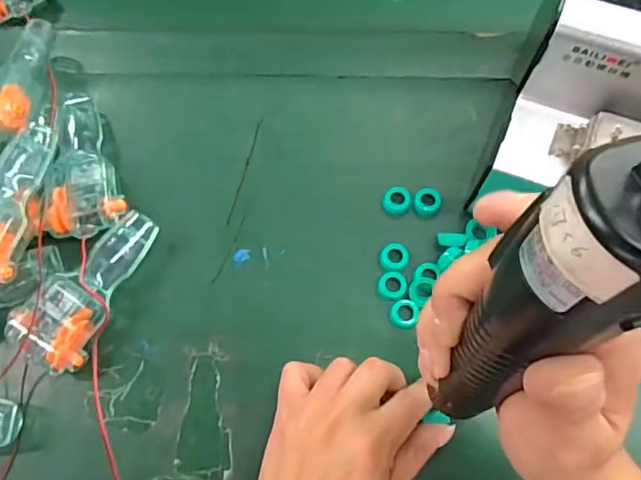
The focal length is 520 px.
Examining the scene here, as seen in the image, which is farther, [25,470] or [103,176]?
[103,176]

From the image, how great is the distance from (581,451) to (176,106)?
39.8 centimetres

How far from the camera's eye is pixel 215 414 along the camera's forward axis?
1.150ft

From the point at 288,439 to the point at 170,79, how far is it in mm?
333

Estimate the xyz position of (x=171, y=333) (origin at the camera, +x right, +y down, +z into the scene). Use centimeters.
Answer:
(-10.9, 6.8, 37.3)

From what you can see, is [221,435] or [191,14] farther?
[191,14]

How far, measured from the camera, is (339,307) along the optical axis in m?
0.379

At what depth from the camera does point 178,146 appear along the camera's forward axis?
1.427ft

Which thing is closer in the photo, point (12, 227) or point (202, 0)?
point (12, 227)

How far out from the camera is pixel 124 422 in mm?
345

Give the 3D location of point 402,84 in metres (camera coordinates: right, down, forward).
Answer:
(0.071, -0.134, 0.447)

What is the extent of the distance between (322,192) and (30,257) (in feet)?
0.730

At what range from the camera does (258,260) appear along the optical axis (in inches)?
15.38

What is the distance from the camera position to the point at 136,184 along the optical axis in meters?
0.417

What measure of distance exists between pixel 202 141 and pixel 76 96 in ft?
0.364

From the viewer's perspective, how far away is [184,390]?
356 millimetres

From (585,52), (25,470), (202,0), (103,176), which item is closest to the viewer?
(585,52)

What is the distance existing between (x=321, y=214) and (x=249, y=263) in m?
0.068

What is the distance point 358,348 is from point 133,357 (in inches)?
6.28

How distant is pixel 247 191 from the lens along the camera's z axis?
413 mm

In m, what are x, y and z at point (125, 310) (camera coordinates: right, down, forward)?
(-0.145, 0.052, 0.379)

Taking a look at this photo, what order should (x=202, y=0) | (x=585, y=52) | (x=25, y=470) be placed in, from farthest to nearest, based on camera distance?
(x=202, y=0), (x=25, y=470), (x=585, y=52)

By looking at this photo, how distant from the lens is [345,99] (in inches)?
17.58
